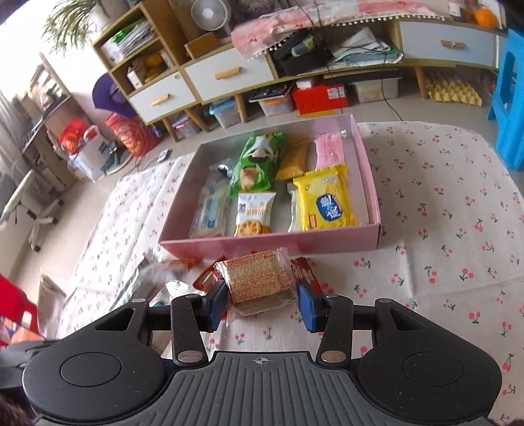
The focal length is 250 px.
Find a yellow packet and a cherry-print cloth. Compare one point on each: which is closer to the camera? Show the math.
Yellow packet: pixel (324, 204), depth ≈ 24.6 cm
Cherry-print cloth: pixel (448, 258), depth ≈ 19.7 cm
Compare the depths: 19.7 < 24.6
Closer: cherry-print cloth
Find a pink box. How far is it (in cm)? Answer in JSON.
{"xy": [363, 237], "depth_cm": 22.0}
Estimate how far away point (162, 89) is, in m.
0.990
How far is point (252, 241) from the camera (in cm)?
24.6
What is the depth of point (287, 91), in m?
0.950
